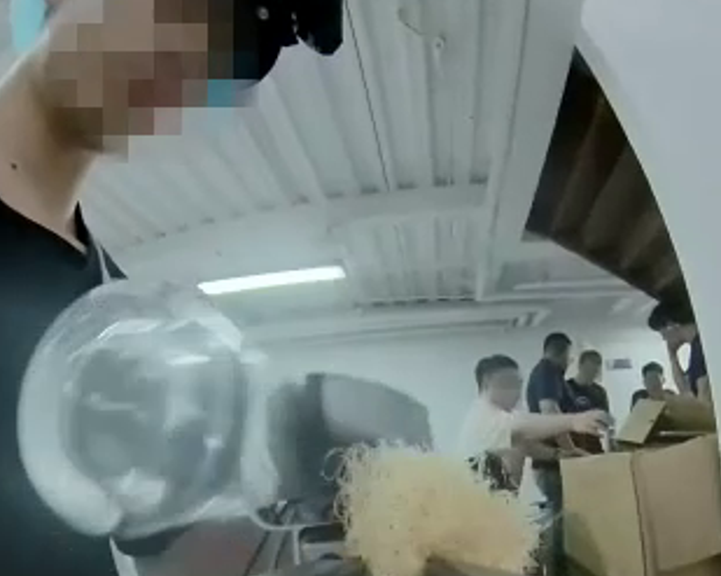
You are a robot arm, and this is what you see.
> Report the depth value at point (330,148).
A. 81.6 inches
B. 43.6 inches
A
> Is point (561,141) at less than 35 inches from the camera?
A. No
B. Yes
A
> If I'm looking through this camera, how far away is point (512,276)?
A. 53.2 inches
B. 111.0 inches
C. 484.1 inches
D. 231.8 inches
B
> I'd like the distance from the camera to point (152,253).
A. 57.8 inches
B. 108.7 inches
B
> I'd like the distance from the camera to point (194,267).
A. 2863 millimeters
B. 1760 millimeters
A
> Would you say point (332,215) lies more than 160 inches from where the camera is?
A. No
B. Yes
A
